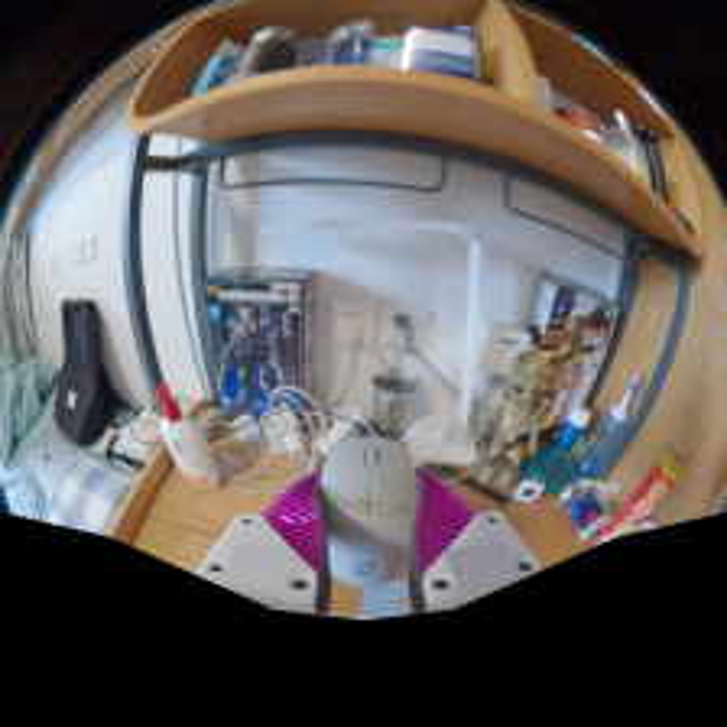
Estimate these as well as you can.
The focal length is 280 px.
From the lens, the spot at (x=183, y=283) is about 48.3 cm away.
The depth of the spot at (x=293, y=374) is 49.5 cm.
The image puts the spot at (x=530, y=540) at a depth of 34.4 cm.
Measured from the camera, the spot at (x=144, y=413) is 54.1 cm away.
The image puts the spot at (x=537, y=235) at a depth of 40.9 cm.
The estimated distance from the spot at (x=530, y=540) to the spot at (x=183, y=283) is 81.6 cm.
